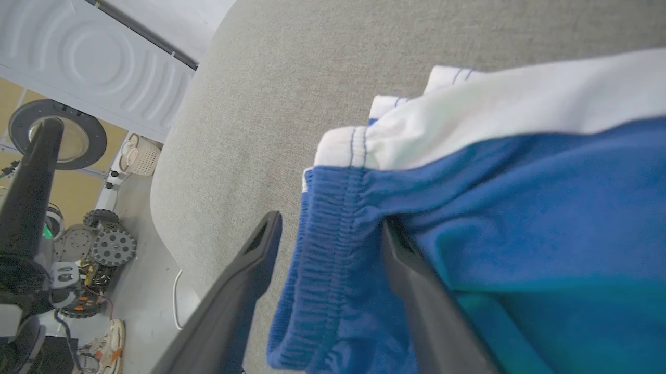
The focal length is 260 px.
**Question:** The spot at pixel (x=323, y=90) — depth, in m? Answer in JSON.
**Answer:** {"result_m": 0.196}

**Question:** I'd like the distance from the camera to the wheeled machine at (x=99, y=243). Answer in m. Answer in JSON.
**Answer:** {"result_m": 1.471}

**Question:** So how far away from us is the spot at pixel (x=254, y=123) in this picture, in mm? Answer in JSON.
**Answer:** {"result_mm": 246}

